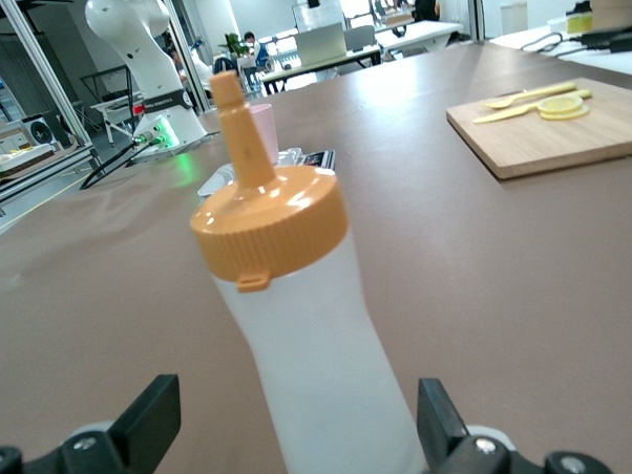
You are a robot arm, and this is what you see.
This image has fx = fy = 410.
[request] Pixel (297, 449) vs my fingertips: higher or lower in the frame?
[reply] lower
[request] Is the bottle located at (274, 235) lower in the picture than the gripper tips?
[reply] no
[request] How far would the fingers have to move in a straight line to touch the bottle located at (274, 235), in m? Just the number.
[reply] 0.076
